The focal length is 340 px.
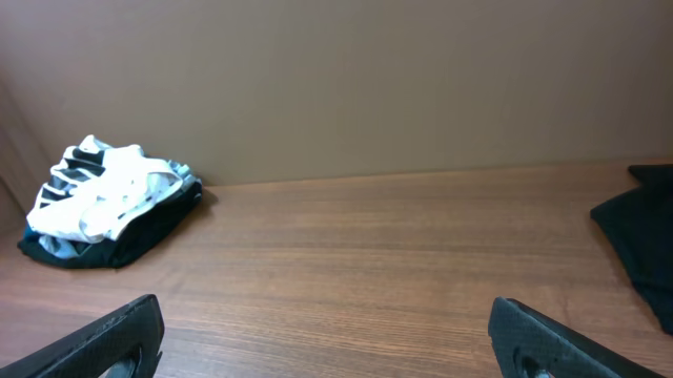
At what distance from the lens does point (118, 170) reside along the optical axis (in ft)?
1.96

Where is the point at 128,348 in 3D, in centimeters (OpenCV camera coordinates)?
(-4.7, 3.7, 7.8)

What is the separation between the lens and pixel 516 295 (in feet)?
1.07

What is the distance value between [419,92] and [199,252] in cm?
42.9

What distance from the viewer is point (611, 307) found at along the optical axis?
0.29 meters

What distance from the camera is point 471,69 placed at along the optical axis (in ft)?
1.70

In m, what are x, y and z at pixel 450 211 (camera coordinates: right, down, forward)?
(0.166, 0.033, 0.482)

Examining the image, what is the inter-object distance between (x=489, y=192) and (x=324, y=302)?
304mm

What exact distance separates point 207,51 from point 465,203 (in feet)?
1.69

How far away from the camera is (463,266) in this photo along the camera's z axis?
0.38 metres

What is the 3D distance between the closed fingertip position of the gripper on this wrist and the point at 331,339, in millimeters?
254

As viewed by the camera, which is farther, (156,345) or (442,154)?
(442,154)

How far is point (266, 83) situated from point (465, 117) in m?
0.35

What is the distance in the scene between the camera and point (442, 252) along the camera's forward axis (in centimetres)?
40.5

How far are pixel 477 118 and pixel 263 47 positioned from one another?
0.38m

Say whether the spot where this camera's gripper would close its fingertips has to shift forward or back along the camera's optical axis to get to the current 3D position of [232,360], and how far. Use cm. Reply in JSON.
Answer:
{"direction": "forward", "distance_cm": 22.9}

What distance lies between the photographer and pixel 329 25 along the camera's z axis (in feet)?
1.77

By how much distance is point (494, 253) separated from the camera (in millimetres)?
385

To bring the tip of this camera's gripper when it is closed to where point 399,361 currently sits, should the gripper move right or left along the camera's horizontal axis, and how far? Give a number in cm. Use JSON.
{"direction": "right", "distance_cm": 5.6}

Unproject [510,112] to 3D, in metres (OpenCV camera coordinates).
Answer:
(0.278, -0.118, 0.532)

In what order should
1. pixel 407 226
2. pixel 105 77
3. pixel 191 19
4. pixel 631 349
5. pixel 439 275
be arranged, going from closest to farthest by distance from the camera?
pixel 631 349, pixel 439 275, pixel 407 226, pixel 191 19, pixel 105 77

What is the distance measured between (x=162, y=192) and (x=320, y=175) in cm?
28.9

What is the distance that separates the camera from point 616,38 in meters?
0.45

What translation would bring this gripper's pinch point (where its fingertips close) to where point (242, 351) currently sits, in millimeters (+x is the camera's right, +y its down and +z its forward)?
(-89, 125, 237)

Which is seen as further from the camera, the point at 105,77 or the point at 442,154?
the point at 105,77

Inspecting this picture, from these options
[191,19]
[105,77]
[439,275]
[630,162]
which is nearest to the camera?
[439,275]
